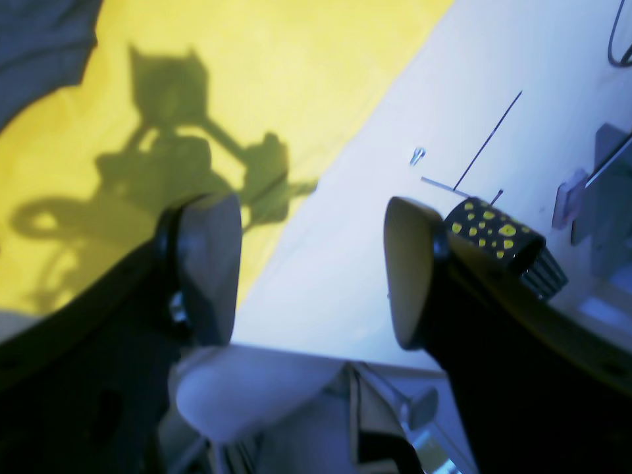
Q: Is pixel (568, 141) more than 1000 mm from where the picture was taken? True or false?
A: false
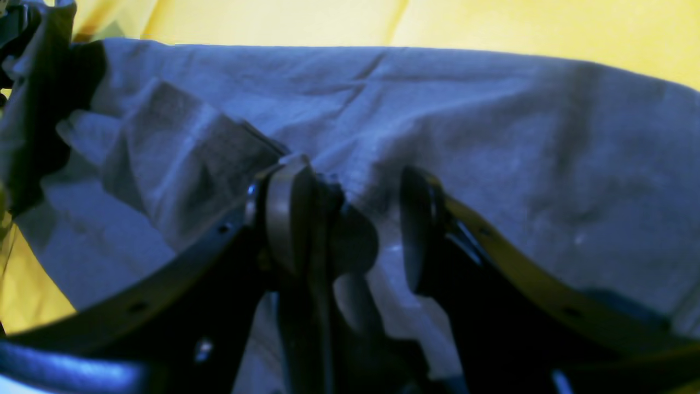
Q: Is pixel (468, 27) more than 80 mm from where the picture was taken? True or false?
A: true
